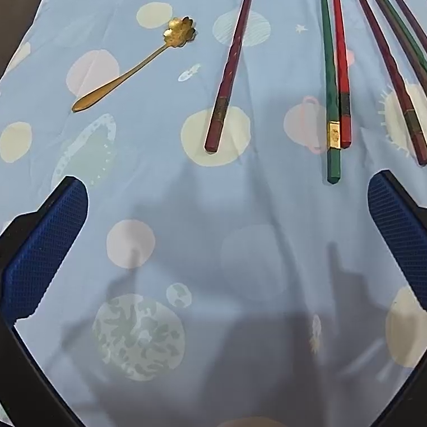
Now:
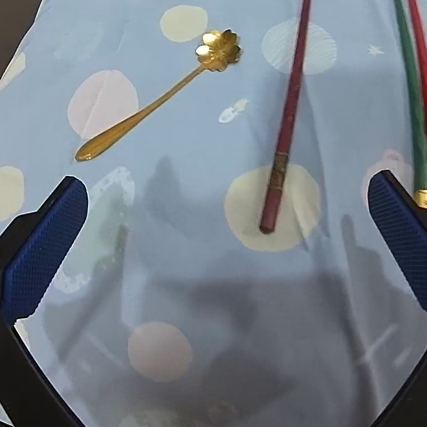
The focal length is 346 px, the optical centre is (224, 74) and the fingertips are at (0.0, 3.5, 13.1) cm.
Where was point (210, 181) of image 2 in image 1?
[171, 120]
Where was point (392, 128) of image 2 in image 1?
[311, 81]
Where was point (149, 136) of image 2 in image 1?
[127, 93]
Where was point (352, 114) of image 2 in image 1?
[279, 72]
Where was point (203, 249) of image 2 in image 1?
[165, 166]
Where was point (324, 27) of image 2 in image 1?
[262, 14]
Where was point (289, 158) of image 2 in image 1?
[229, 102]
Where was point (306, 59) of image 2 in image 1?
[245, 35]
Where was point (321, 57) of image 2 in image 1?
[257, 34]
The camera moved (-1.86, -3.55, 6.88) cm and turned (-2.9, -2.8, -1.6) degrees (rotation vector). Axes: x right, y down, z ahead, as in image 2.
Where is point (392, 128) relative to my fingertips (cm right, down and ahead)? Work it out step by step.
Same point in image 1: (311, 81)
Lens distortion: too large to triangulate
Depth ≈ 17.3 cm
Right of the camera ≈ 9.2 cm
Down from the camera ≈ 3.0 cm
Offset = (right, down, depth) − fingertips = (9.2, 3.0, 17.3) − (0.0, 3.5, 13.1) = (9.2, -0.5, 4.2) cm
Between the fingers? no
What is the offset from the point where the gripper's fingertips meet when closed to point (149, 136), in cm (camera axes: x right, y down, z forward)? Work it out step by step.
Same point in image 1: (127, 93)
Lens distortion: small
With the camera's turn undone = (127, 93) rotated by (2.9, 2.8, 1.6) degrees = (145, 73)
Shift in y = 73 − 136 = -63 px
Pixels from centre = 73 − 74 = -1 px
Depth = (focal length × move down − pixels from centre × move ahead) / shift = (346 × (-3.55) − (-1) × 6.88) / (-63) = (-1228.3 − (-6.88)) / (-63) = -1221.42 / (-63) = 19.4 cm
Right of the camera ≈ -4.3 cm
Down from the camera ≈ 3.6 cm
Offset = (right, down, depth) − fingertips = (-4.3, 3.6, 19.4) − (0.0, 3.5, 13.1) = (-4.3, 0.1, 6.3) cm
Between the fingers? no
